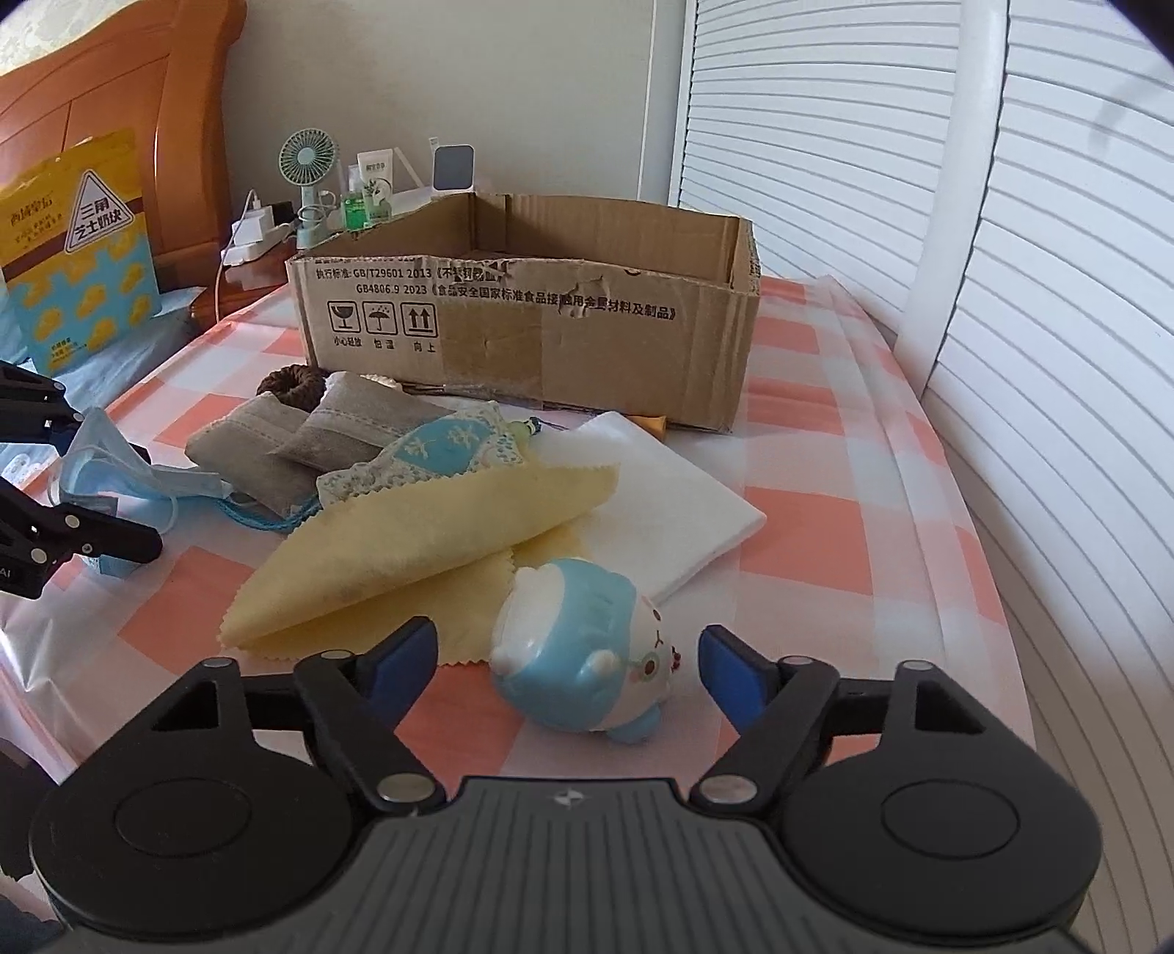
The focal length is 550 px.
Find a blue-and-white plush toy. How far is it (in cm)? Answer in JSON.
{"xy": [580, 660], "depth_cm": 12.6}
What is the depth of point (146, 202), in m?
0.63
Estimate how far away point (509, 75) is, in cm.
79.7
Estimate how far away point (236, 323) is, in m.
0.38
